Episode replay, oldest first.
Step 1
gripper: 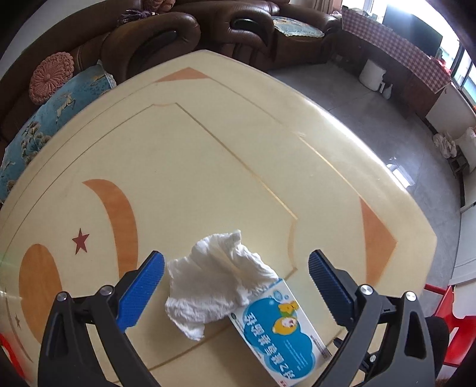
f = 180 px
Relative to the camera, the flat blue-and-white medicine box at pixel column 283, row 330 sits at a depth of 133 mm.
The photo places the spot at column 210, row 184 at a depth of 219 mm.
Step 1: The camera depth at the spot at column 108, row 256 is 178 mm.
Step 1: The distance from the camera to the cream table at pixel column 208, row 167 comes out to 230 mm.
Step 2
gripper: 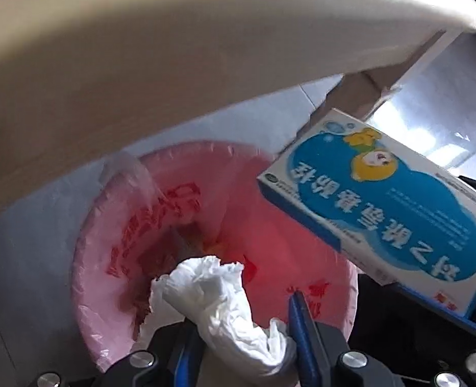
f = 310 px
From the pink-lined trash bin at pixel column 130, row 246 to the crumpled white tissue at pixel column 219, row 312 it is 280 mm.
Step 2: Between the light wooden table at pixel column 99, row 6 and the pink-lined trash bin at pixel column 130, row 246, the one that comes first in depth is the light wooden table.
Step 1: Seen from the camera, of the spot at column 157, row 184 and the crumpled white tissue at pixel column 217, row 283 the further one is the spot at column 157, row 184.
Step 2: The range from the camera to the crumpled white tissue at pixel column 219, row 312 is 89 mm.
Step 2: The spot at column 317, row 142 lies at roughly 150 mm from the camera.
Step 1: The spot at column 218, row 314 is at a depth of 132 mm.
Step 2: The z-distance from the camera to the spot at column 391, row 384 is 62 mm.
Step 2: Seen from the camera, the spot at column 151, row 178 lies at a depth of 285 mm.
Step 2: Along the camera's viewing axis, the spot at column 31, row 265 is 446 mm out.
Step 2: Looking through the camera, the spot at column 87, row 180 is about 528 mm away.
